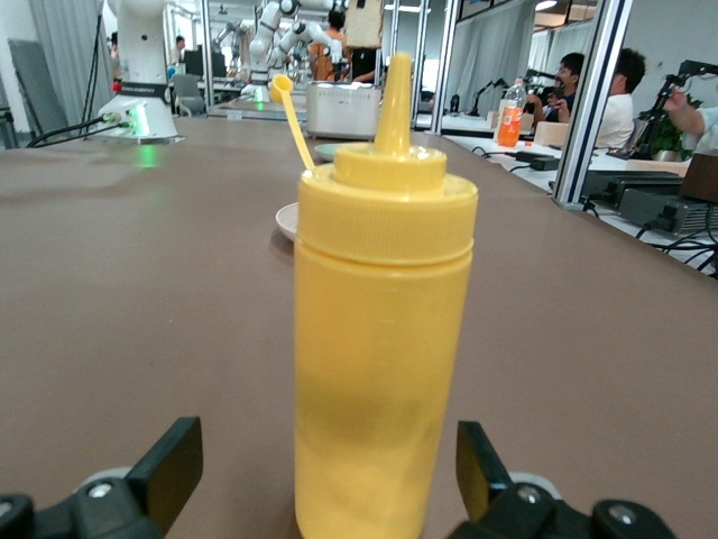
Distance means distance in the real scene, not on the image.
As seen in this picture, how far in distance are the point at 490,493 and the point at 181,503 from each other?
0.307 ft

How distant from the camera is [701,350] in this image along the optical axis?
373 mm

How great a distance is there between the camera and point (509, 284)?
472mm

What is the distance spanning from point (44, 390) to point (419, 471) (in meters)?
0.25

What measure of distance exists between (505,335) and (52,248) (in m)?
0.49

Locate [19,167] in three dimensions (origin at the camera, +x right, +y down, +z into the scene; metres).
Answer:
(-0.655, -0.198, 0.822)

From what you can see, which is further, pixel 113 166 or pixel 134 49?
pixel 134 49

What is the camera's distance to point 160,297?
1.314 feet

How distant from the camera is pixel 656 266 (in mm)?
561

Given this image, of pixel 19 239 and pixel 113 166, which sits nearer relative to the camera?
pixel 19 239

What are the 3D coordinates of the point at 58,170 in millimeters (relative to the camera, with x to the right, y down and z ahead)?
(-580, -194, 823)

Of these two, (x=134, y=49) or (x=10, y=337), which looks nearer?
(x=10, y=337)

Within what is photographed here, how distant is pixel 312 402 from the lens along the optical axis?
0.16 meters

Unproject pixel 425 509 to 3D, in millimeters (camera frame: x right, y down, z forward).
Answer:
(29, 108, 196)

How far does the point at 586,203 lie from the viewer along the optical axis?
84.4 cm

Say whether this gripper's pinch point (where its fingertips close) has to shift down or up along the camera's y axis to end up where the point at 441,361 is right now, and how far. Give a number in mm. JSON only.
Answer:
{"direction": "up", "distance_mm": 27}

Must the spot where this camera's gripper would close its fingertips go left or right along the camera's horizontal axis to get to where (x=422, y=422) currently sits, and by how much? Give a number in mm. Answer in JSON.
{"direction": "right", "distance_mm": 34}

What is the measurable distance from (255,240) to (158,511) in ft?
1.48

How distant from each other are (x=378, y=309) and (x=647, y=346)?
13.44 inches

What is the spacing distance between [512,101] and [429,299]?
1781 mm

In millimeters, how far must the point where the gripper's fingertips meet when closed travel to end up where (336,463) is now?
14

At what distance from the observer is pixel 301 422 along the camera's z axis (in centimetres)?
17.4

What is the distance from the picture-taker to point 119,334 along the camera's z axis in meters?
0.34

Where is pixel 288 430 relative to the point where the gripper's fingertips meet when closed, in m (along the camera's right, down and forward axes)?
(-0.033, 0.036, 0.096)

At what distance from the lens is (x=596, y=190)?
88.4 cm

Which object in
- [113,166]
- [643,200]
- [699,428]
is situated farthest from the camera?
[113,166]

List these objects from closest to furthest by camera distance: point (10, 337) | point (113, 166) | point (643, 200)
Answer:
1. point (10, 337)
2. point (643, 200)
3. point (113, 166)
